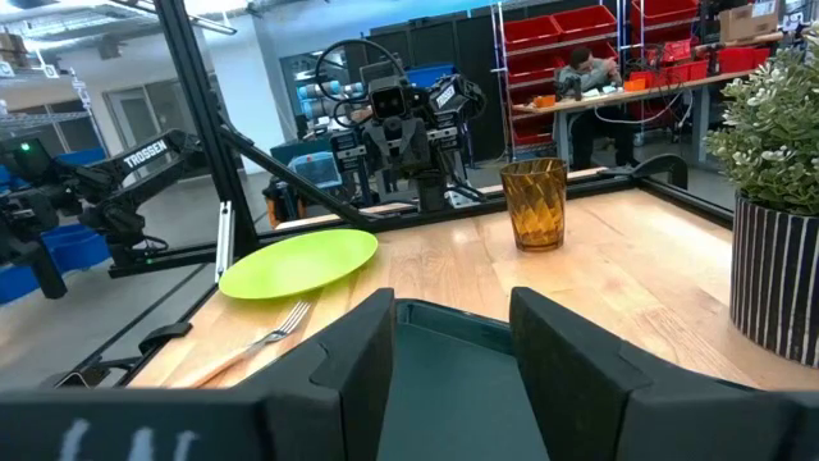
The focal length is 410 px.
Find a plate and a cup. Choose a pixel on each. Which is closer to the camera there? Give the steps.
Plate: at (302, 263), depth: about 64.6 cm
Cup: at (532, 178), depth: about 50.0 cm
Compare the depths: 50.0 < 64.6
Closer to the camera: cup
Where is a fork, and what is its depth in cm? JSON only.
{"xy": [202, 375], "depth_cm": 39.7}
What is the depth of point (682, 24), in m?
3.337
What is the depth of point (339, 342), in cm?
7.2
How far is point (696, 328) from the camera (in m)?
0.350
